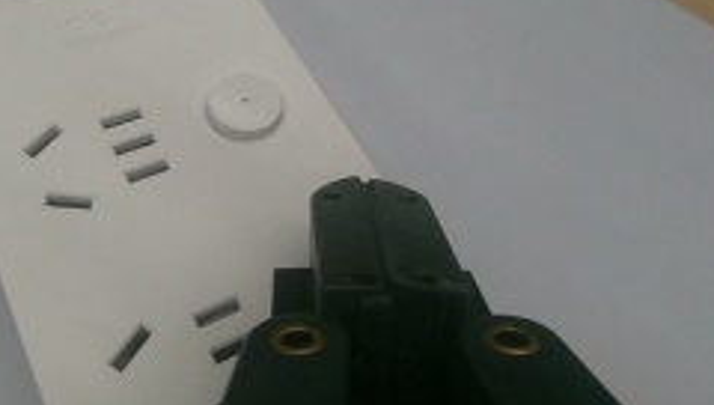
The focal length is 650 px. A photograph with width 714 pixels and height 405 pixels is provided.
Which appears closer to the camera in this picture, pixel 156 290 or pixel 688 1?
pixel 156 290

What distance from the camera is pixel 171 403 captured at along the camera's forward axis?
0.294ft

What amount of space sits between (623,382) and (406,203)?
0.085 meters

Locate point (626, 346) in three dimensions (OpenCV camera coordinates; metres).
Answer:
(0.060, 0.032, 0.152)

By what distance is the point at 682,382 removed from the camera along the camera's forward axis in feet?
0.495

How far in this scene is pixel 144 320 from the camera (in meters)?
0.096

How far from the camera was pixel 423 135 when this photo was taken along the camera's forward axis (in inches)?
6.71

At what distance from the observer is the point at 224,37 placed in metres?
0.130

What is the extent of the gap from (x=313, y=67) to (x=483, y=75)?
4.9 cm

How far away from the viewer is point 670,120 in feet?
0.639

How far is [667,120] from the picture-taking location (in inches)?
7.66

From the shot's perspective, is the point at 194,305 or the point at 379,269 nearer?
the point at 379,269

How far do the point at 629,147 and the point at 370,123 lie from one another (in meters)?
0.073

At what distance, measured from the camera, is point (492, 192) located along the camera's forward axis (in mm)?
166

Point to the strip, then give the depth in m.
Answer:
[108, 138], 0.111 m

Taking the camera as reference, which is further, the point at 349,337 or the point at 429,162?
the point at 429,162

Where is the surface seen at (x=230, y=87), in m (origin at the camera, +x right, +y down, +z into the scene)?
(-0.024, -0.022, 0.121)

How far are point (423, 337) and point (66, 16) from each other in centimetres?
9.7
